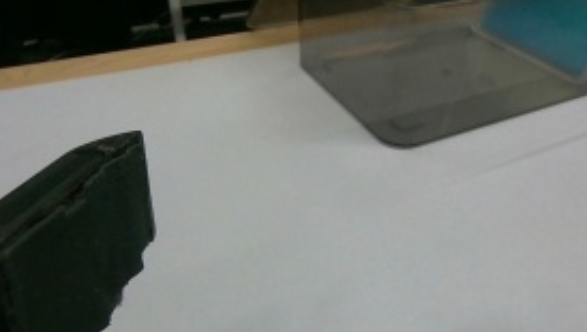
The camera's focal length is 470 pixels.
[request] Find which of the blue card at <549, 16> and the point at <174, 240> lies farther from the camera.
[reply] the blue card at <549, 16>
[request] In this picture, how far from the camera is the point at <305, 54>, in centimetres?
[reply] 40 cm
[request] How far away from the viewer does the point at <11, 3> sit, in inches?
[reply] 64 in
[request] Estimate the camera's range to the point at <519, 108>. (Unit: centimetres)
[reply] 34 cm
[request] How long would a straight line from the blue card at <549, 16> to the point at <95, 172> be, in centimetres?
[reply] 32 cm
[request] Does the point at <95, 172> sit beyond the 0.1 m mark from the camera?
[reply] no
